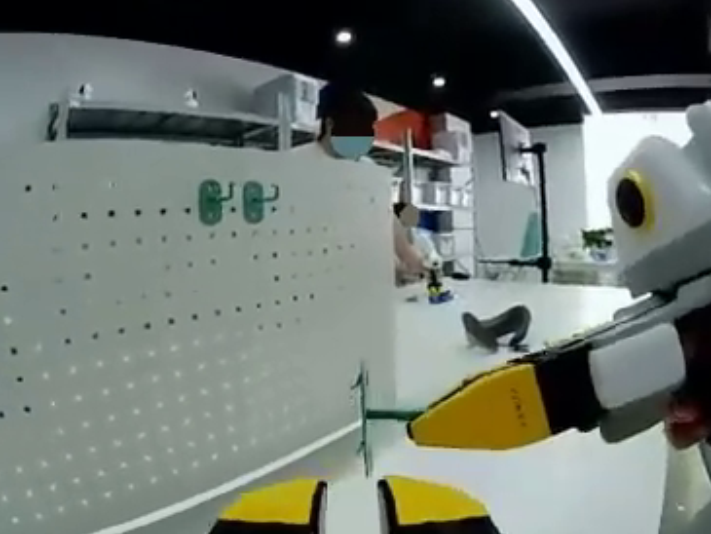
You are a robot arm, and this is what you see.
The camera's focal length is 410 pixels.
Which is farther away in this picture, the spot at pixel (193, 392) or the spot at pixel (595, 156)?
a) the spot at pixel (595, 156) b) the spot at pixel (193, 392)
a) the spot at pixel (595, 156)
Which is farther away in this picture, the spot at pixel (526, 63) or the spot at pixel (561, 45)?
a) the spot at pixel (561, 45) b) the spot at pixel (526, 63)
b) the spot at pixel (526, 63)
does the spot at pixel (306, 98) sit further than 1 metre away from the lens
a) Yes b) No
a) Yes
